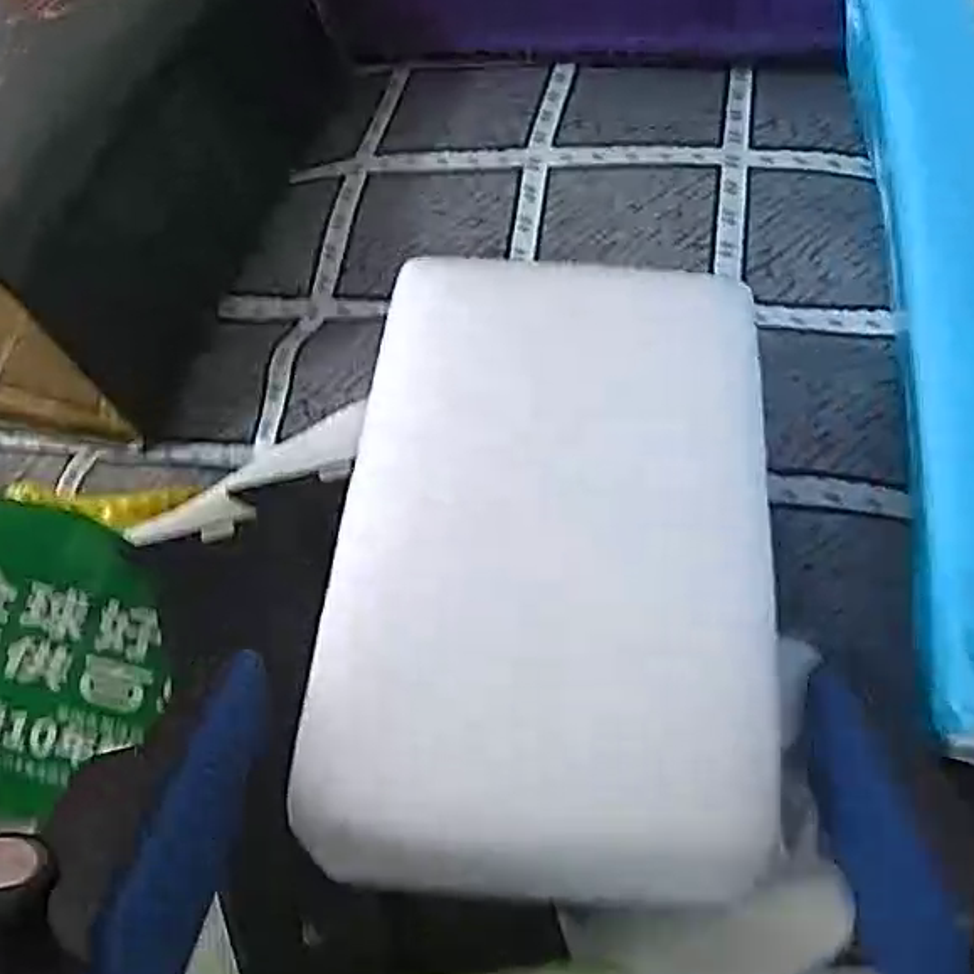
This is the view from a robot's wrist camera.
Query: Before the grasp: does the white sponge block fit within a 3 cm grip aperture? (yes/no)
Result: No.
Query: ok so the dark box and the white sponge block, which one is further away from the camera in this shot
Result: The dark box.
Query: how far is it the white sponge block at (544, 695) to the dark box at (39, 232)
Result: Approx. 12.2 cm.
